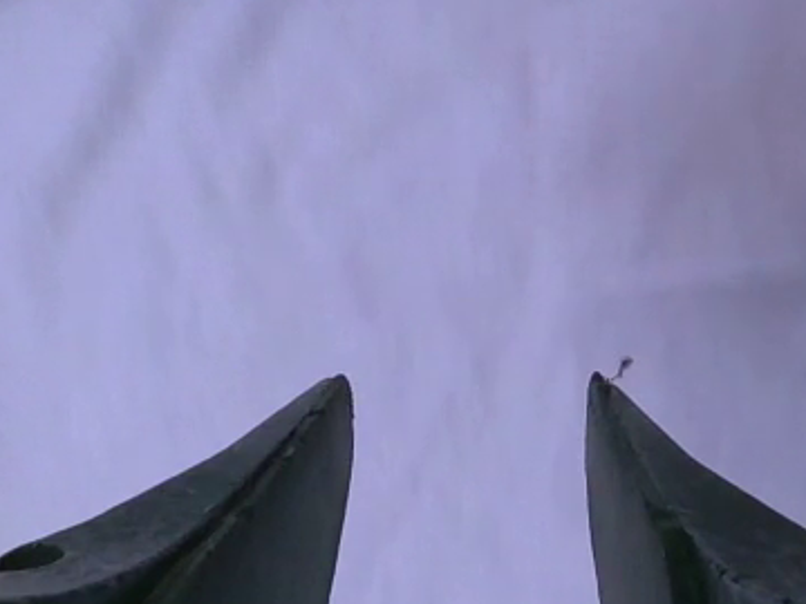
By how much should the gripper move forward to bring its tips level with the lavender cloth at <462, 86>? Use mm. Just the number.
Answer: 95
